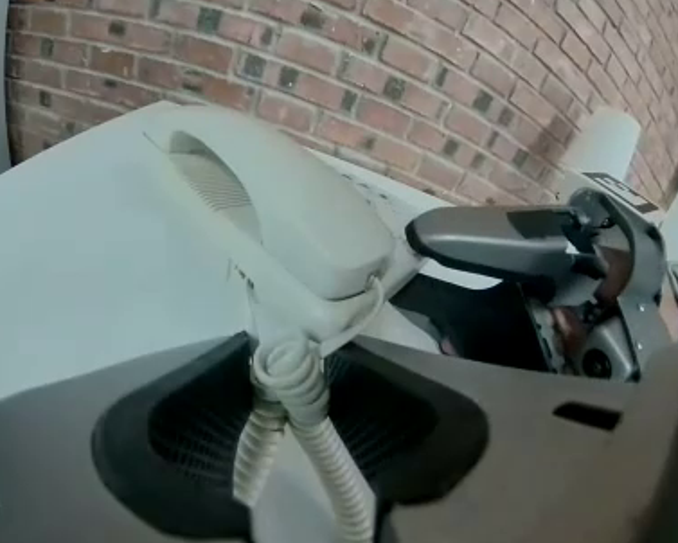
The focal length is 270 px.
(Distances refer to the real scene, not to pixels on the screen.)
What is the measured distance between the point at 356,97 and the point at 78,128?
1.950 feet

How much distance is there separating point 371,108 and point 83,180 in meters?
0.471

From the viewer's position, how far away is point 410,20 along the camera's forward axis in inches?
13.72

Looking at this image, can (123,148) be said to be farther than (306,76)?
No

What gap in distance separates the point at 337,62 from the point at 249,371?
19.31 inches

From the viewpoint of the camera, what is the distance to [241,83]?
0.378m

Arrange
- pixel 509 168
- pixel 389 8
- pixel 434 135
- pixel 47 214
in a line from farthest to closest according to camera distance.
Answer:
pixel 509 168
pixel 434 135
pixel 389 8
pixel 47 214

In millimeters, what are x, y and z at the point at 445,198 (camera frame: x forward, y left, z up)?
(620, -253, 161)

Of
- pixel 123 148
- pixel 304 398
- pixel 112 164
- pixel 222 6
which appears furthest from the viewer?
pixel 222 6

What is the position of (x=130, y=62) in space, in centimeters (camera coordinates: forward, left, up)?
(29.9, 36.7, 36.6)

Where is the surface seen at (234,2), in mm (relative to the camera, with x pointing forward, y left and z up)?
(279, 151, 430)

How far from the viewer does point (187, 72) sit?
1.123ft

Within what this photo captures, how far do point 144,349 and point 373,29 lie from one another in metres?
0.534

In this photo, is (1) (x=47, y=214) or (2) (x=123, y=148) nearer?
(1) (x=47, y=214)

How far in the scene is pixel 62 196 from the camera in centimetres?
14.9

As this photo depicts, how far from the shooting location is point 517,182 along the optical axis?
62.2 cm

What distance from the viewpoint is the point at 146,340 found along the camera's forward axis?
136 millimetres

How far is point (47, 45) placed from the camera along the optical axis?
214mm

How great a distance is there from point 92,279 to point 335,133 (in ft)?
1.526

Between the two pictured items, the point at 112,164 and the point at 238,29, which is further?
the point at 238,29

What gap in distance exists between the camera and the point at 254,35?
0.325 metres

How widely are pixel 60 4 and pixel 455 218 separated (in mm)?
713

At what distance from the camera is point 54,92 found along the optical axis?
0.283m
